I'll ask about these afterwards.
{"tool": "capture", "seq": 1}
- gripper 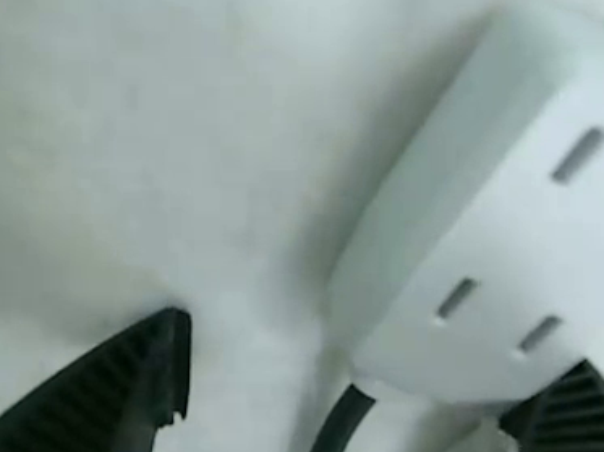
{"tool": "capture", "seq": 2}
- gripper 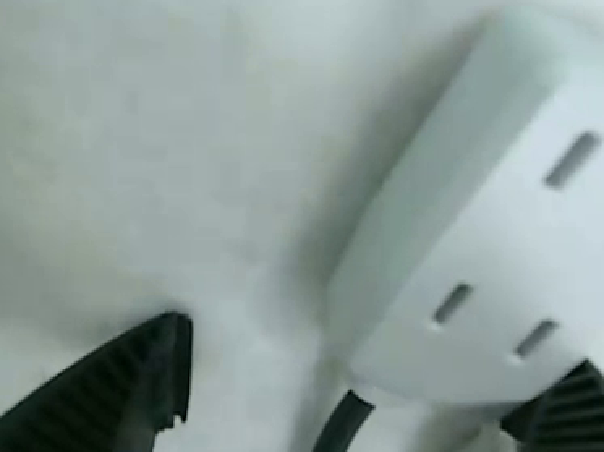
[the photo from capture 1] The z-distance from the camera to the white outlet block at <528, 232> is 10.1 cm.
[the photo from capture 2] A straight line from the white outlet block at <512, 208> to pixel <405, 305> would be 2.0 cm long.
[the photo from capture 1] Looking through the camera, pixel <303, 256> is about 12.7 cm away.
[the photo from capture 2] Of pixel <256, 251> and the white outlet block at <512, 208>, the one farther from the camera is pixel <256, 251>.
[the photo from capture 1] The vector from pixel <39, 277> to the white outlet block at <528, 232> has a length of 8.0 cm.
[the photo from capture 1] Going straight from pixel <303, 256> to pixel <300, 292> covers 0.8 cm.
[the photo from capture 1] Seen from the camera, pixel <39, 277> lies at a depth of 12.6 cm.
